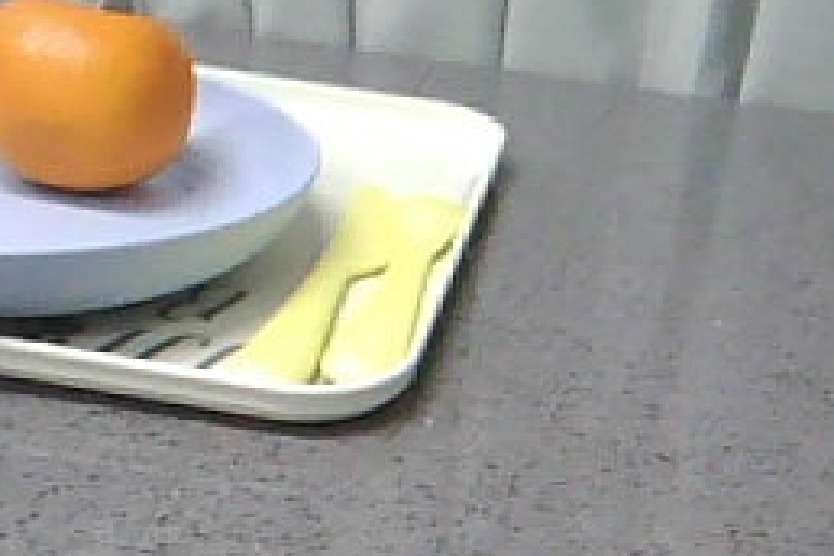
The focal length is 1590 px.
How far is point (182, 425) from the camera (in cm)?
42.3
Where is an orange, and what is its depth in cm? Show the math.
Position in the image: (79, 95)
Endpoints: (59, 189), (92, 7)
Apparent span = √((92 − 59)² + (189 − 7)²) = 185 px
Actual span ≈ 5.7 cm
Distance = focal length × actual span ÷ apparent span = 1590 × 5.7 ÷ 185 = 49.0 cm
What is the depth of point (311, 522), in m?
0.388
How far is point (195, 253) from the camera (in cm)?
44.4
